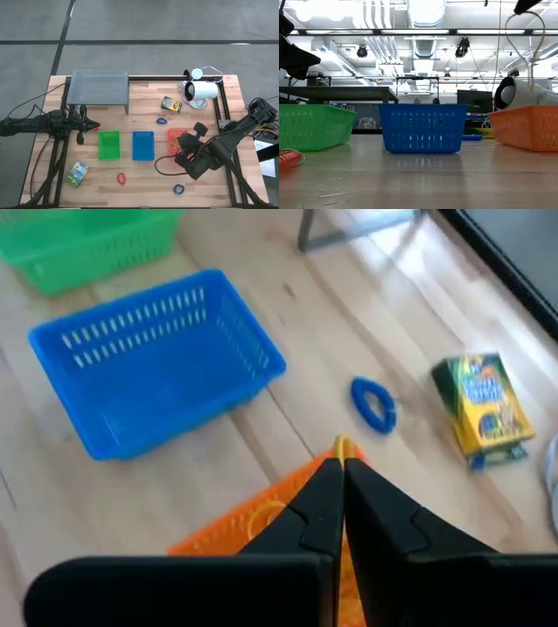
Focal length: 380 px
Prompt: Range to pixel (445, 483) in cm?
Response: Approx. 34.8cm.

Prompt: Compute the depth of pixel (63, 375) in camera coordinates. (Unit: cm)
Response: Approx. 29.2cm.

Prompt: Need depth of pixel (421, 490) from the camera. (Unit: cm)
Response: Approx. 34.2cm.

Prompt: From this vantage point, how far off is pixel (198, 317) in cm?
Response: Approx. 35.6cm.

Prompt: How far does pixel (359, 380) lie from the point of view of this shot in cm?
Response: Approx. 36.7cm.

